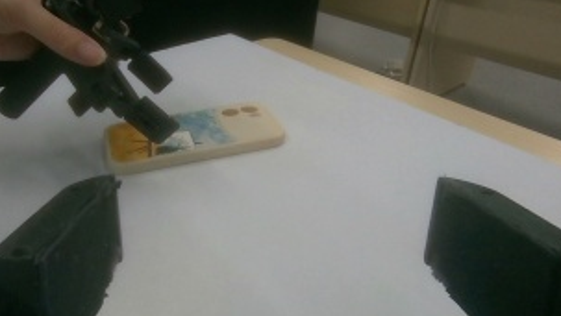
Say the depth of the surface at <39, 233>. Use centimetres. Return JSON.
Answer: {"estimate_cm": 6.5}
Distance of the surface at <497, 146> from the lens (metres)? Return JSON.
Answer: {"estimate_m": 0.417}
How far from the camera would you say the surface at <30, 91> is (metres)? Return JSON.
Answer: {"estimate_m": 0.304}
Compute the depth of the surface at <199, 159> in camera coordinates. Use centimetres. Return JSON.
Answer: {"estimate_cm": 36.0}
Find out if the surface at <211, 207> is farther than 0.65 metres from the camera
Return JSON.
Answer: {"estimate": false}
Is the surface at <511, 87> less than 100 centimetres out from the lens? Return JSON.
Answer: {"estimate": false}
